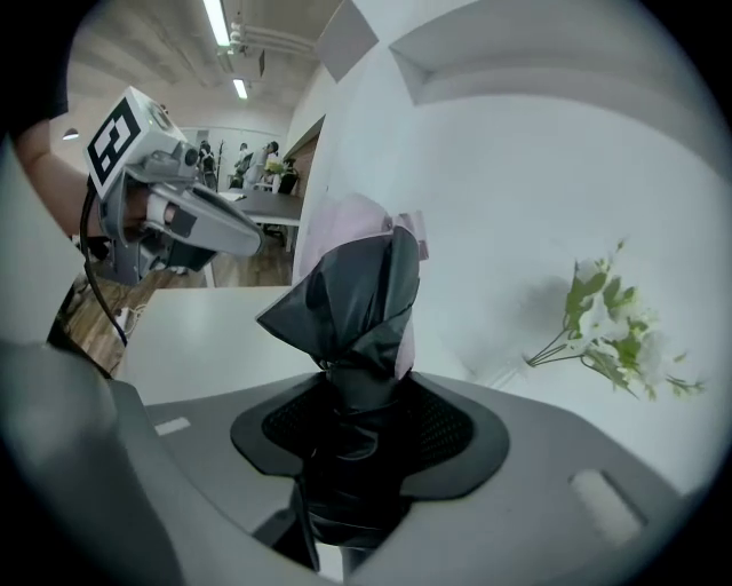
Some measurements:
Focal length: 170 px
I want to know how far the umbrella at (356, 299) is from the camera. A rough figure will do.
10 centimeters
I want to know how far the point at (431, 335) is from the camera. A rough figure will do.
38 centimeters
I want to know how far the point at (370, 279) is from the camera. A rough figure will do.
10 centimeters
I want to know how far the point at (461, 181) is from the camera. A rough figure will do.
31 centimeters
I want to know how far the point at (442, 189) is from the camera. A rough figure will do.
36 centimeters
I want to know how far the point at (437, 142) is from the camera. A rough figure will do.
35 centimeters
